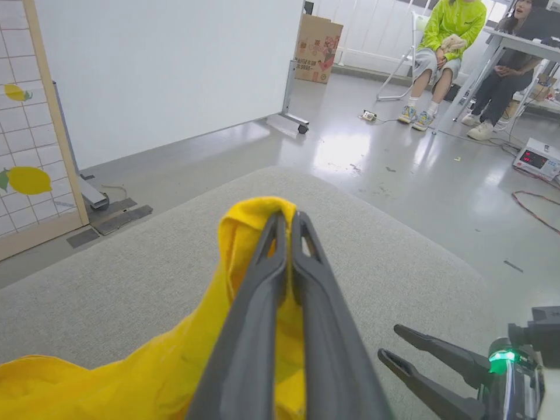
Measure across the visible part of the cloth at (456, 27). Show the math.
Actual size ~ 40.5 cm
Edges: (430, 17), (477, 35)
Size in pixels = sqrt((477 - 430)**2 + (35 - 17)**2) = 50 px
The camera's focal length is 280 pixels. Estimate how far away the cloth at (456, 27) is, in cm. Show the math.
Distance from the camera = focal length * actual size / size in pixels = 280 * 40.5 / 50 = 226.8 cm
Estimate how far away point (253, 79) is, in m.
1.33
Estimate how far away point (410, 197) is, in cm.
144.1
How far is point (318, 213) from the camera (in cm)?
51.6
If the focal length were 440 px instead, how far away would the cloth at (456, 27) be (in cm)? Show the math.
Distance from the camera = focal length * actual size / size in pixels = 440 * 40.5 / 50 = 356.4 cm
